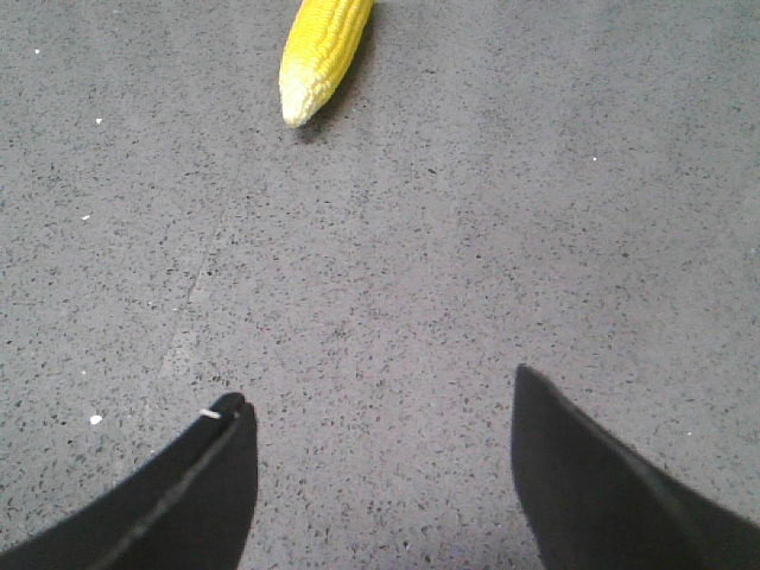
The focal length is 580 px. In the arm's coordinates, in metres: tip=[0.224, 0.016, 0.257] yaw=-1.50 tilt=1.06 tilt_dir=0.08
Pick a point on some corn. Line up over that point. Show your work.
Corn: at (325, 32)
Going straight down, the gripper lands: below the picture
Offset right in the picture ≈ -0.039 m
Offset up in the picture ≈ 0.330 m
Picture right, in the arm's axes = (cos(yaw), sin(yaw)) = (cos(-1.50), sin(-1.50)) = (0.071, -0.997)
Picture up, in the arm's axes = (-sin(yaw), cos(yaw)) = (0.997, 0.071)
Move = offset right × picture right + offset up × picture up = -0.039 × (0.071, -0.997) + 0.330 × (0.997, 0.071) = (0.326, 0.062) m
Target = tip + move = (0.224, 0.016) + (0.326, 0.062) = (0.550, 0.078) m
Length of the move = √(0.326² + 0.062²) = 0.332 m
Lined up to begin with (within 0.02 m)? 0.332 ≥ 0.02, so no
